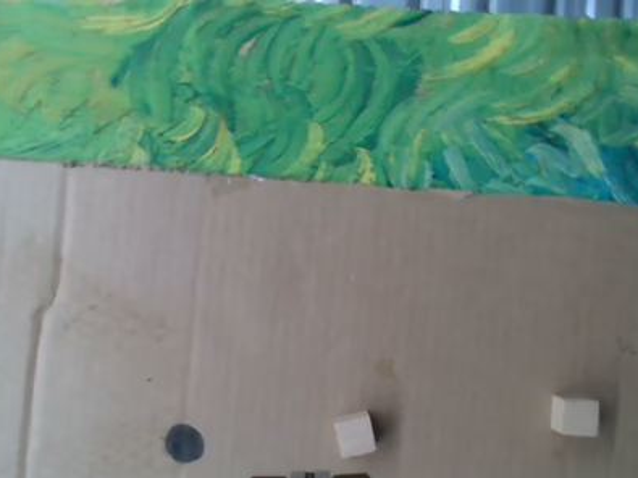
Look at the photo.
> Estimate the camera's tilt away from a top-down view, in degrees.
6°
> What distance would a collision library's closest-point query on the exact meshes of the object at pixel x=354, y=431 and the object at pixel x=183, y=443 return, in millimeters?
76mm
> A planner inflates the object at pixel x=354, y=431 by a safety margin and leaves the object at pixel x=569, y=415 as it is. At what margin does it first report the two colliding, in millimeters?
101mm
